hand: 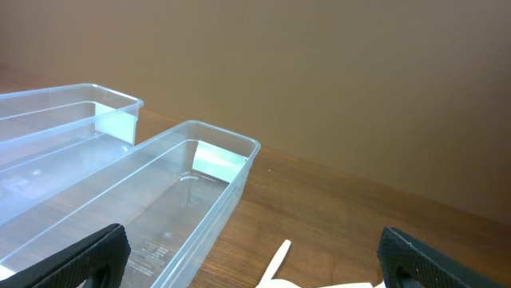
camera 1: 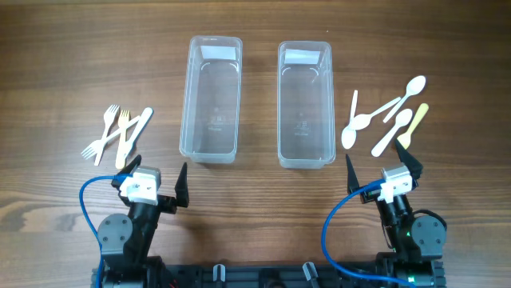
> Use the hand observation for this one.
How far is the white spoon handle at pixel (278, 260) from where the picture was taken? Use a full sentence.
The white spoon handle at pixel (278, 260) is at a depth of 33.5 cm.
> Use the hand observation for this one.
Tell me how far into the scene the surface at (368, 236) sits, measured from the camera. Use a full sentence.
The surface at (368, 236) appears at a camera distance of 42.3 cm.
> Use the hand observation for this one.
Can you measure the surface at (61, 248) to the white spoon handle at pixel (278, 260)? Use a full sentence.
The surface at (61, 248) and the white spoon handle at pixel (278, 260) are 25.1 cm apart.
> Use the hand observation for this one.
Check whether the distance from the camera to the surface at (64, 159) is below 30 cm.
no
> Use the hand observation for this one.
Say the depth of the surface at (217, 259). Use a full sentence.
The distance between the camera and the surface at (217, 259) comes out to 31.5 cm.
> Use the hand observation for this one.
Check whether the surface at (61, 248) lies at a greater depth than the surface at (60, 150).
no
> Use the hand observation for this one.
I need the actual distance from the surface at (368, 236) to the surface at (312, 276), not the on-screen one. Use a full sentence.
The estimated distance from the surface at (312, 276) to the surface at (368, 236) is 15.0 cm.
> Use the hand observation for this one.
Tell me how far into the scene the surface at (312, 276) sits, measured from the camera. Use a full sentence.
The z-distance from the camera to the surface at (312, 276) is 32.5 cm.
